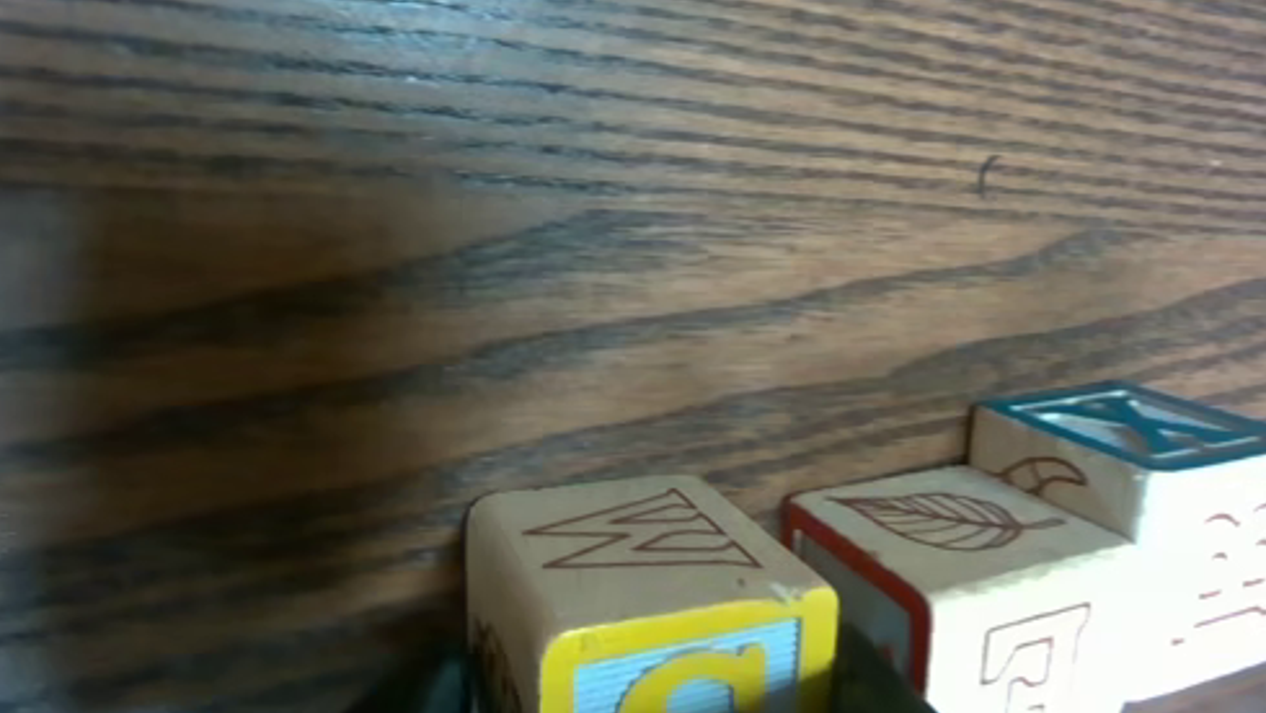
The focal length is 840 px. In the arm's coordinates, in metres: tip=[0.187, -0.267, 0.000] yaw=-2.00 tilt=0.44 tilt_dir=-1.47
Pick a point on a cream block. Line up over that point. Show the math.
Cream block: pixel (983, 582)
Spot straight below the gripper: (620, 673)
Offset right in the picture ≈ 0.035 m
Offset up in the picture ≈ 0.013 m
Picture right, in the arm's axes = (cos(yaw), sin(yaw)) = (cos(-2.00), sin(-2.00)) = (-0.416, -0.909)
Picture up, in the arm's axes = (-sin(yaw), cos(yaw)) = (0.909, -0.416)
Move = offset right * picture right + offset up * picture up = 0.035 * (-0.416, -0.909) + 0.013 * (0.909, -0.416) = (-0.003, -0.037) m
Target = tip + move = (0.187, -0.267) + (-0.003, -0.037) = (0.184, -0.304) m
Distance to move = sqrt((-0.003)^2 + (-0.037)^2) = 0.037 m
Already lined up (within 0.02 m)? 0.037 >= 0.02, so no
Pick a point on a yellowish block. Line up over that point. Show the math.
Yellowish block: pixel (652, 616)
Spot straight below the gripper: (620, 673)
Offset right in the picture ≈ -0.005 m, after correcting for the viewing angle (in raw pixels, the point is right of the landing spot)
Offset up in the picture ≈ 0.018 m
Picture right, in the arm's axes = (cos(yaw), sin(yaw)) = (cos(-2.00), sin(-2.00)) = (-0.416, -0.909)
Picture up, in the arm's axes = (-sin(yaw), cos(yaw)) = (0.909, -0.416)
Move = offset right * picture right + offset up * picture up = -0.005 * (-0.416, -0.909) + 0.018 * (0.909, -0.416) = (0.018, -0.003) m
Target = tip + move = (0.187, -0.267) + (0.018, -0.003) = (0.205, -0.270) m
Distance to move = sqrt(0.018^2 + (-0.003)^2) = 0.018 m
Already lined up (within 0.02 m)? 0.018 < 0.02, so yes
